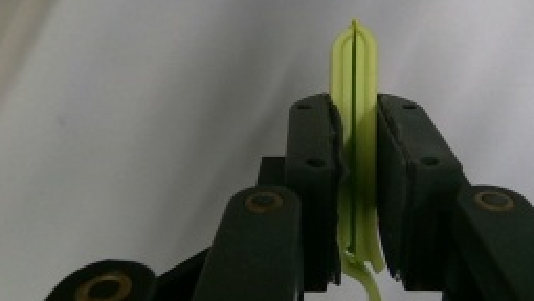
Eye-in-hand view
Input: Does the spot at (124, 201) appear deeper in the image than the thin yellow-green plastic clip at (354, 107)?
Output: yes
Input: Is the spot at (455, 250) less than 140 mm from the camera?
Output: yes
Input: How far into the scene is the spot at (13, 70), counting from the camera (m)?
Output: ~0.170 m
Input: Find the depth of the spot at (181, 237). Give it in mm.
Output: ~159 mm
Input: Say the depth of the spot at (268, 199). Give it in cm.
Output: ~7.6 cm
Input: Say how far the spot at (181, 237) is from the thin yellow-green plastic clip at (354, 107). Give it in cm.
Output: ~8.6 cm
